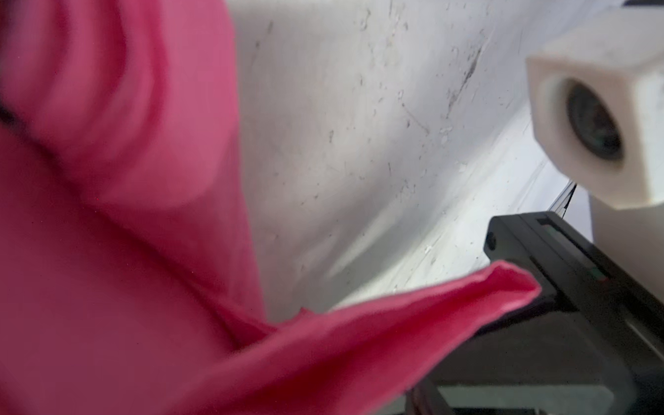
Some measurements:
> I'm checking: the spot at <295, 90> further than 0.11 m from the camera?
No
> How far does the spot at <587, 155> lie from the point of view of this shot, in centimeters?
7.4
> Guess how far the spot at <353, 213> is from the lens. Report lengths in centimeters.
12.4
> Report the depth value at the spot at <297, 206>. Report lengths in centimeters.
10.1
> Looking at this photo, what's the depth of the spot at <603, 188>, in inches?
2.8
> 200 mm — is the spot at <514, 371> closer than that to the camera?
Yes
